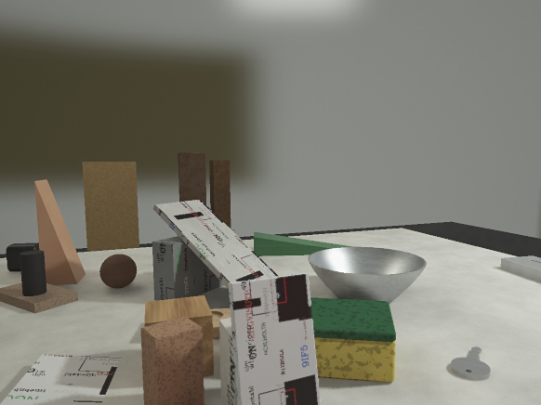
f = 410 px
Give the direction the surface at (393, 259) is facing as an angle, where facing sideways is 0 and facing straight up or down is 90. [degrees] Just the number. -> 34
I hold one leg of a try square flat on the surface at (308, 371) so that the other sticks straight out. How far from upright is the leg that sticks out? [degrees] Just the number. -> 77
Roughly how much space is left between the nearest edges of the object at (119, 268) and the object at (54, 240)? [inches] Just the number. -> 1.7
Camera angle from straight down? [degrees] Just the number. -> 84
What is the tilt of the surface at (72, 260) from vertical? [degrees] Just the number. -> 16
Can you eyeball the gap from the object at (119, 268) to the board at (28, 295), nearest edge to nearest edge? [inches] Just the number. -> 1.3
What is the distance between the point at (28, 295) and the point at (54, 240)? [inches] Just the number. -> 3.3
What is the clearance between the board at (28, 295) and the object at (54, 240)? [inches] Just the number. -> 0.3
